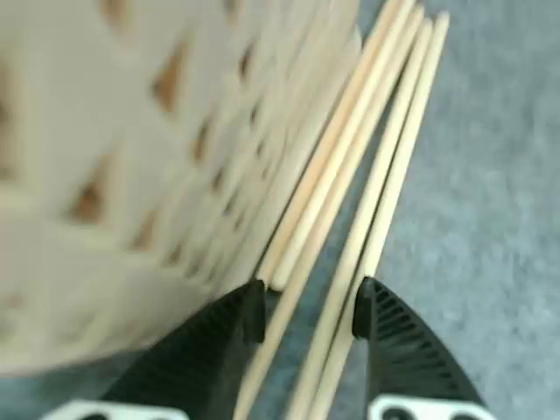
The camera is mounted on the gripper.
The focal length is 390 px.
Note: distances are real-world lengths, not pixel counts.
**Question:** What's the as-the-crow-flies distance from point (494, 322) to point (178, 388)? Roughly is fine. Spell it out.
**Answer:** Eleven centimetres.

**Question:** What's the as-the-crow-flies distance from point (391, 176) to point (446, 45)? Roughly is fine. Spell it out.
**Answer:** Six centimetres.

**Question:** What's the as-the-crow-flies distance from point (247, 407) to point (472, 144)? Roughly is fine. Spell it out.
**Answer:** Twelve centimetres.

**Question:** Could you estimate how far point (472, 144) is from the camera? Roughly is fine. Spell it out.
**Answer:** Fifteen centimetres.

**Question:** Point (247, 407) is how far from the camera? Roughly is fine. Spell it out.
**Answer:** Thirteen centimetres.

